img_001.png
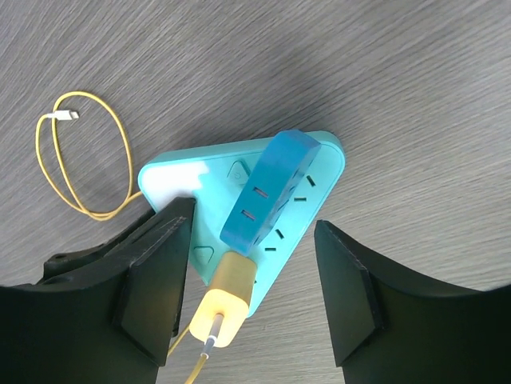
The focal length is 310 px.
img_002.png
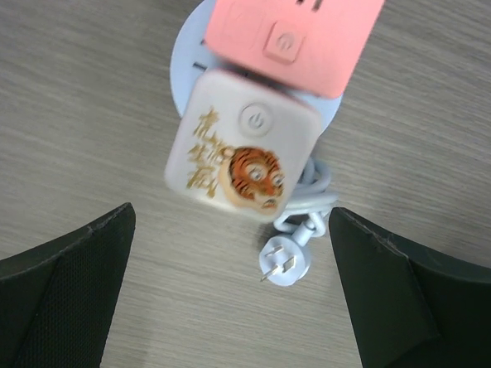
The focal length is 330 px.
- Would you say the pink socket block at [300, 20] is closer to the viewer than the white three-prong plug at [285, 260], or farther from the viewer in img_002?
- Closer
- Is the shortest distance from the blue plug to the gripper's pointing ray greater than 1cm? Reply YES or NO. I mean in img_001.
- YES
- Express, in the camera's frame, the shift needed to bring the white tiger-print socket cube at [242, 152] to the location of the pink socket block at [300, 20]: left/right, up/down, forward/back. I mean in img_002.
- 2.2cm right, 4.8cm up, 1.5cm back
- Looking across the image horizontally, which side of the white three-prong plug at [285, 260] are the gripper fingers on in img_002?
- Left
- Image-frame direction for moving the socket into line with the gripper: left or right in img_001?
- Right
